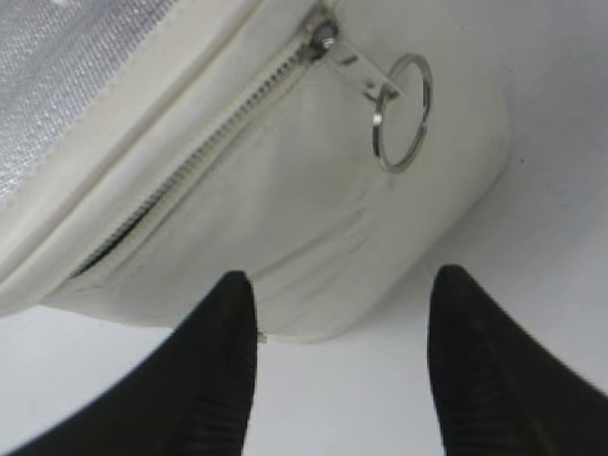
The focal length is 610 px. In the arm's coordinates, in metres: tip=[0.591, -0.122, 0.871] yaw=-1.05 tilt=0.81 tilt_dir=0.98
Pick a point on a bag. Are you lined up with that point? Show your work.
Bag: at (164, 121)
Going straight down, the gripper lands at: (454, 338)
Offset right in the picture ≈ -0.015 m
Offset up in the picture ≈ 0.030 m
Picture right, in the arm's axes = (cos(yaw), sin(yaw)) = (cos(-1.05), sin(-1.05)) = (0.498, -0.867)
Picture up, in the arm's axes = (-sin(yaw), cos(yaw)) = (0.867, 0.498)
Move = offset right × picture right + offset up × picture up = -0.015 × (0.498, -0.867) + 0.030 × (0.867, 0.498) = (0.019, 0.028) m
Goal = tip + move = (0.591, -0.122) + (0.019, 0.028) = (0.610, -0.094) m
Length of the move = √(0.019² + 0.028²) = 0.034 m
Lined up (within 0.02 m)? 0.034 ≥ 0.02, so no
